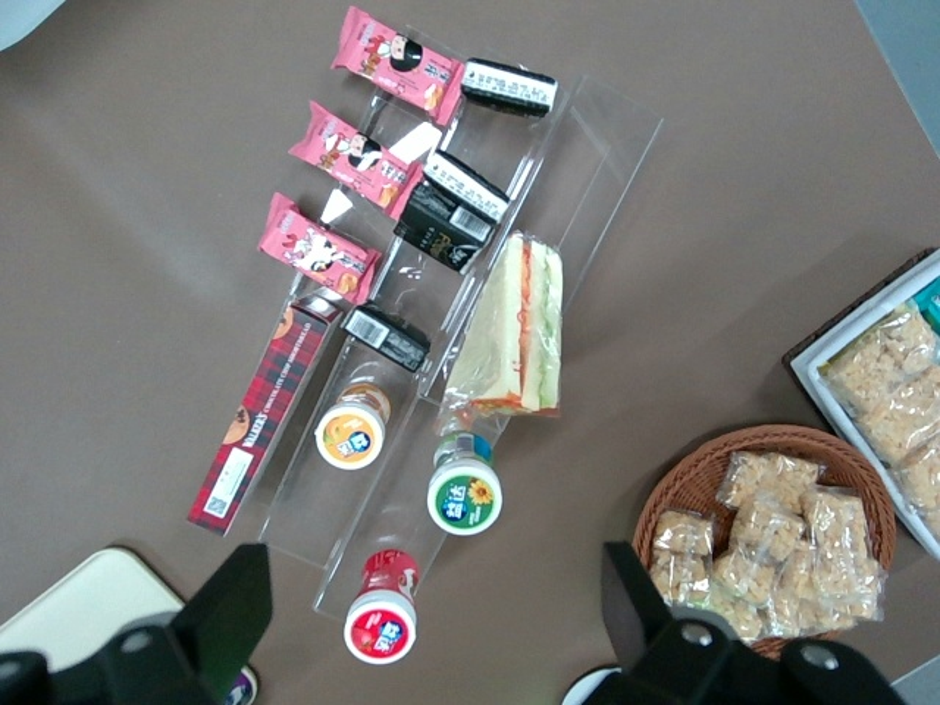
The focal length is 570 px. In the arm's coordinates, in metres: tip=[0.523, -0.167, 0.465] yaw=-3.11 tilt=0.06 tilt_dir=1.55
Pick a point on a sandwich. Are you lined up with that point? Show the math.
Sandwich: pixel (507, 366)
Going straight down, the gripper lands at: (466, 351)
Gap right in the picture: about 0.028 m
Gap up in the picture: about 0.002 m
Picture right, in the arm's axes = (cos(yaw), sin(yaw)) = (cos(-3.11), sin(-3.11)) = (-1.000, -0.032)
Picture up, in the arm's axes = (-sin(yaw), cos(yaw)) = (0.032, -1.000)
Move = gap right * picture right + gap up * picture up = 0.028 * (-1.000, -0.032) + 0.002 * (0.032, -1.000) = (-0.028, -0.003) m
Target = tip + move = (0.523, -0.167) + (-0.028, -0.003) = (0.495, -0.170) m
Distance to move = sqrt((-0.028)^2 + (-0.003)^2) = 0.028 m
Lined up (within 0.02 m)? 0.028 >= 0.02, so no
